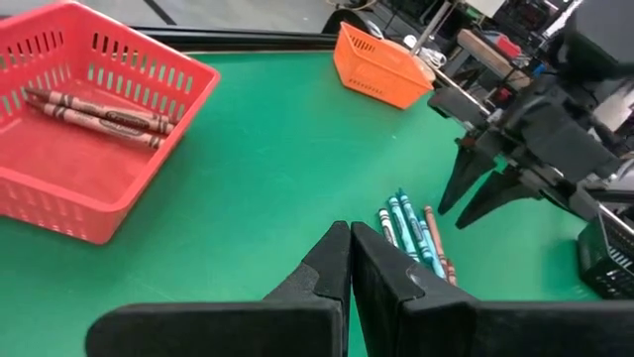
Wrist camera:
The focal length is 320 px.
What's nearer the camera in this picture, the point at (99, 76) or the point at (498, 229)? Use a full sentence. Looking at the point at (99, 76) and the point at (498, 229), the camera sits closer to the point at (99, 76).
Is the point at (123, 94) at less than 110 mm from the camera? No
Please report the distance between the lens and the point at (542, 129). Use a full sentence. The estimated depth of the point at (542, 129) from the camera is 269 mm.
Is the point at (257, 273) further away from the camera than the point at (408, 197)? No
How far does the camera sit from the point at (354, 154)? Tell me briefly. The scene depth at the point at (354, 154) is 387 mm.
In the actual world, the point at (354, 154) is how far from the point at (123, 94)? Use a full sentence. The estimated distance from the point at (123, 94) to the point at (354, 154) is 242 mm.
